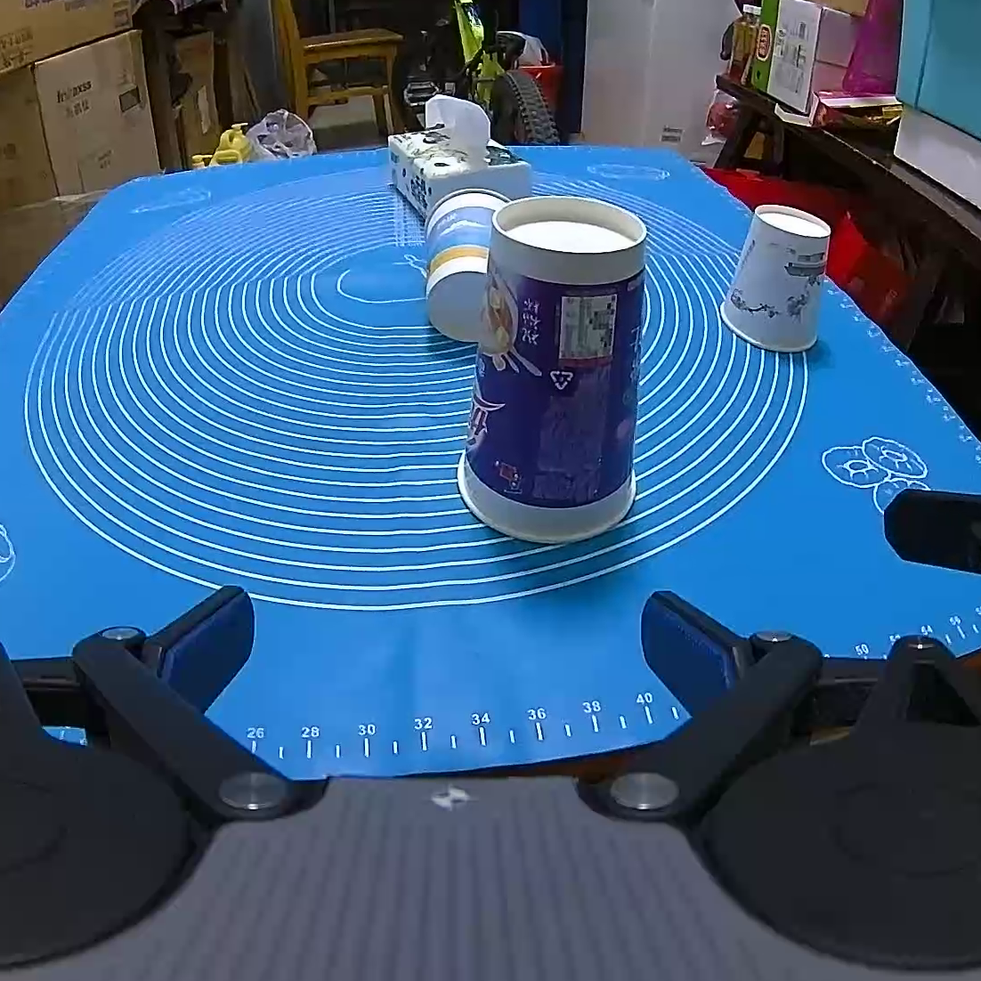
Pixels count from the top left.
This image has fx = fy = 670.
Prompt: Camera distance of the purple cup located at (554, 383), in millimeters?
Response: 232mm.

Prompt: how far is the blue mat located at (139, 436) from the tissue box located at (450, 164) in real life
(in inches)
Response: 12.8in.

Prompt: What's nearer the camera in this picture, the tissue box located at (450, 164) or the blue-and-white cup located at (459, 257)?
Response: The blue-and-white cup.

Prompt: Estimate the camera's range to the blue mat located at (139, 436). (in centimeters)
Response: 33.0cm.

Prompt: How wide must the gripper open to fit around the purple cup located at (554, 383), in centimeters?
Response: 6.2cm.

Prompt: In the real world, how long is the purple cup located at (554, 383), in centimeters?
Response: 14.0cm.

